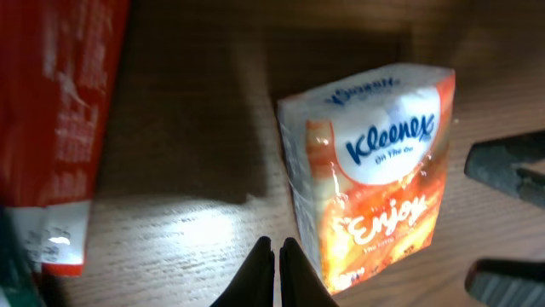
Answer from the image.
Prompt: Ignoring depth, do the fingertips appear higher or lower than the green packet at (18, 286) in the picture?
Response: higher

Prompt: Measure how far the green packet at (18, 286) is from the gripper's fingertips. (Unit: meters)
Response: 0.070

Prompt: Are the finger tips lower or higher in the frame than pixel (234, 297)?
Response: higher

